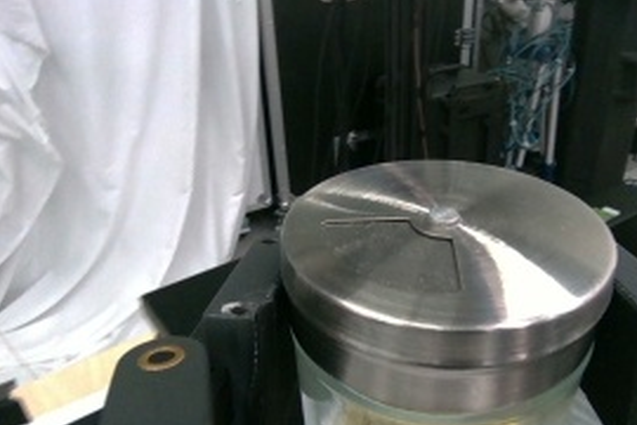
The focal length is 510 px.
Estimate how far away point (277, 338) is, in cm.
8.1
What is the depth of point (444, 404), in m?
0.07
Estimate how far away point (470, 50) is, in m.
2.33
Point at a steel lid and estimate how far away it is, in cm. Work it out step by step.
Position in the image: (449, 256)
Opposite edges: (286, 286), (609, 286)
Size in pixels = 609 - 286 = 323 px
Physical size ≈ 4.7 cm
Depth = focal length × physical size / size in pixels = 510 × 4.7 / 323 = 7.4 cm
